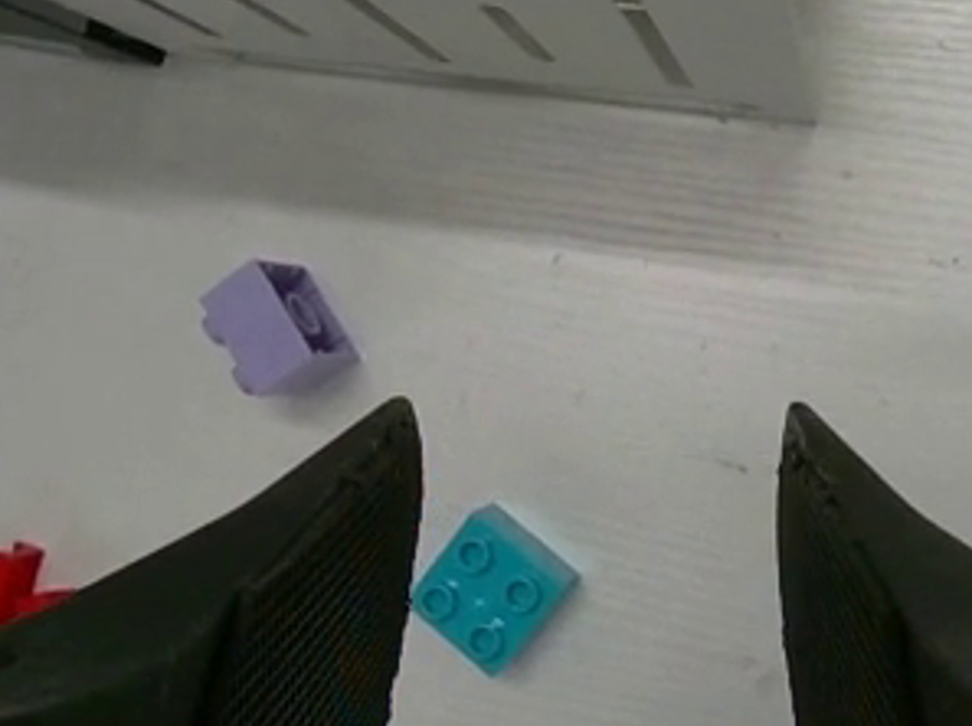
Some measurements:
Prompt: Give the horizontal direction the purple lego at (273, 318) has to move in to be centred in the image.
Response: right

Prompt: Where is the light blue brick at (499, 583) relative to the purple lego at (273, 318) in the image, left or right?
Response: right

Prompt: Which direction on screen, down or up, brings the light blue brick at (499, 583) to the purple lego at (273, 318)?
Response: up

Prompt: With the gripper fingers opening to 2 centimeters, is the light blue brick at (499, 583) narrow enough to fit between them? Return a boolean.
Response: false

